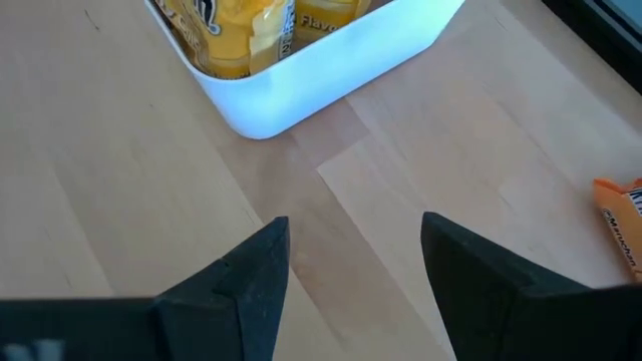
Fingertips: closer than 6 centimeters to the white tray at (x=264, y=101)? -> no
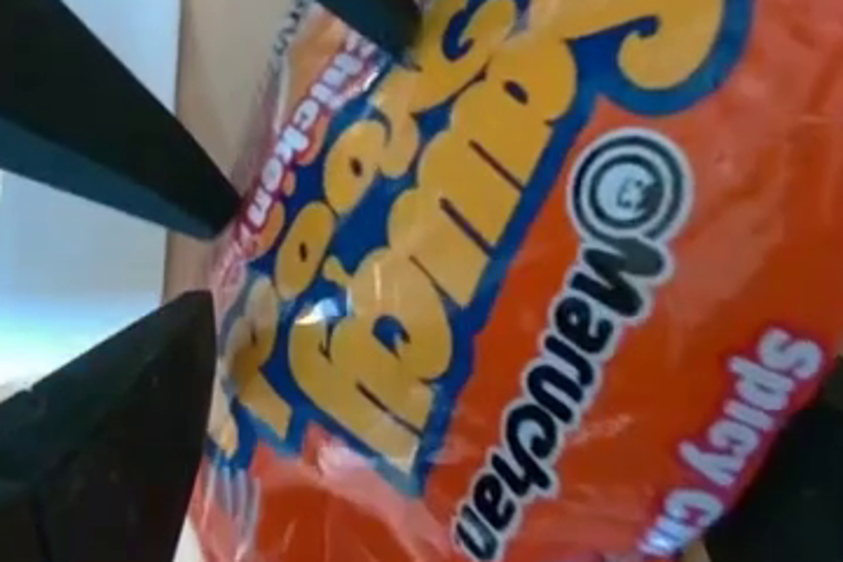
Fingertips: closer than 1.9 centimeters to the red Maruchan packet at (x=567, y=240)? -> no
